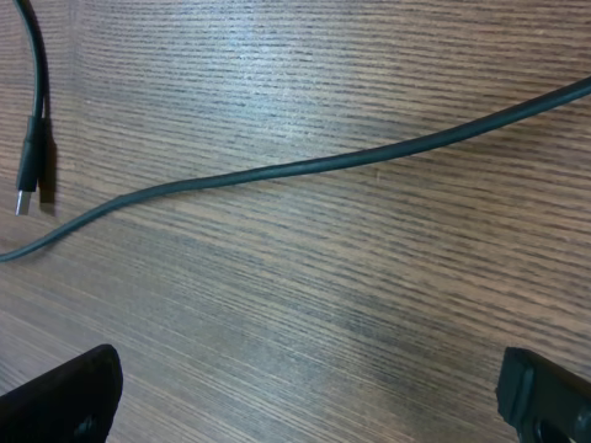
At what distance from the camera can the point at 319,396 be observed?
0.152 m

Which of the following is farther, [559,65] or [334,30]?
[334,30]

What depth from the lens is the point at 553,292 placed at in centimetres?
11.0

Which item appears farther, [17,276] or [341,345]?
[17,276]

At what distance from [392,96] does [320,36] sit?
32mm

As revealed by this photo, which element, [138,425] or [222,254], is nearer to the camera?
[222,254]

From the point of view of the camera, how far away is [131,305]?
0.195 meters

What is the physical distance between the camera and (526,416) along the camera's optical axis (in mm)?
84

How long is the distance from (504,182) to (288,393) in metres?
0.112

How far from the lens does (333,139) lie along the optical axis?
13.5cm

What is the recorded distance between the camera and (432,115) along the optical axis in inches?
4.67

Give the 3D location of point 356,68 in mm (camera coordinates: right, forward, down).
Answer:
(20, 127, -49)

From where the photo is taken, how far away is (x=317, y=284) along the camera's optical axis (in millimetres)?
146

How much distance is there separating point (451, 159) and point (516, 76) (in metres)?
0.028

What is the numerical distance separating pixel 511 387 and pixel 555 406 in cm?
1.7

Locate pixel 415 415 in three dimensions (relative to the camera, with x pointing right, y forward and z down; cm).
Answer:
(4.1, 13.5, 6.7)

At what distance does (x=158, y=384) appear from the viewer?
19.4 centimetres
